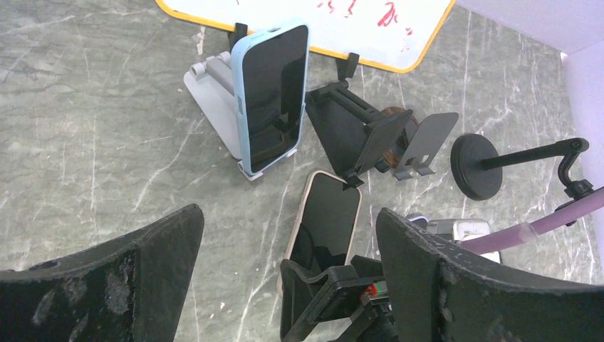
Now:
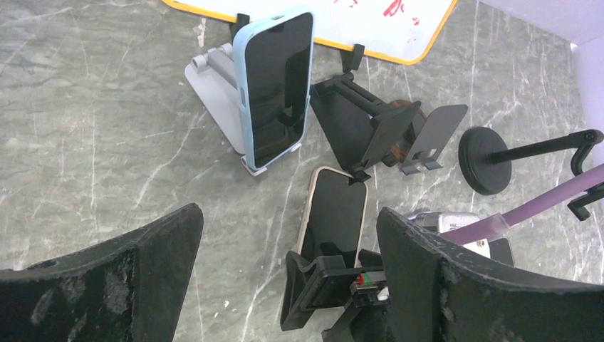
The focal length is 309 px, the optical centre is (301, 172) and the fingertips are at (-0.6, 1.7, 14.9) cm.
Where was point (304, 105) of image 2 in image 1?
[300, 111]
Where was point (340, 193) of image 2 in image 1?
[334, 197]
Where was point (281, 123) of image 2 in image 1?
[277, 129]
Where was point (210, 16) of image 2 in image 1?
[209, 25]
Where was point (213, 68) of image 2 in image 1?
[211, 76]
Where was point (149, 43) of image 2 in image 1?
[149, 51]
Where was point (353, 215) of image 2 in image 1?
[346, 219]
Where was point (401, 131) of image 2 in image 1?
[394, 137]
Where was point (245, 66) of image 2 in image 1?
[242, 75]
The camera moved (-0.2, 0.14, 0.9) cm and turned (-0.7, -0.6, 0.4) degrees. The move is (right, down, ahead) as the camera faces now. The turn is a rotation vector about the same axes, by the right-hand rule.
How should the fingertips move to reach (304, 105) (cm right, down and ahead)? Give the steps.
Same point in image 1: (300, 111)
Lens distortion: small
With the camera's turn undone = (300, 111) rotated by (0.7, 0.6, -0.4) degrees = (303, 107)
Disparity in y = 107 - 105 = 2 px, too small to triangulate
Estimated depth ≈ 30.8 cm
Right of the camera = (x - centre x) * depth / focal length = (304 - 301) * 30.8 / 309 = 0.3 cm
Down from the camera = (y - centre y) * depth / focal length = (105 - 172) * 30.8 / 309 = -6.7 cm
From the fingertips = (right, down, depth) - fingertips = (0.3, -6.7, 30.8) - (-0.6, 1.7, 14.9) = (0.9, -8.4, 15.9) cm
Between the fingers? no
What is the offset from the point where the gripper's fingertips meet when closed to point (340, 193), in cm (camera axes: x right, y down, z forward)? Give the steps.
Same point in image 1: (334, 197)
Lens distortion: small
With the camera's turn undone = (334, 197) rotated by (0.7, 0.6, -0.4) degrees = (337, 193)
Disparity in x = 337 - 340 = -3 px, too small to triangulate
Estimated depth ≈ 36.9 cm
Right of the camera = (x - centre x) * depth / focal length = (340 - 301) * 36.9 / 309 = 4.7 cm
Down from the camera = (y - centre y) * depth / focal length = (193 - 172) * 36.9 / 309 = 2.5 cm
From the fingertips = (right, down, depth) - fingertips = (4.7, 2.5, 36.9) - (-0.6, 1.7, 14.9) = (5.3, 0.8, 22.0) cm
Between the fingers? no
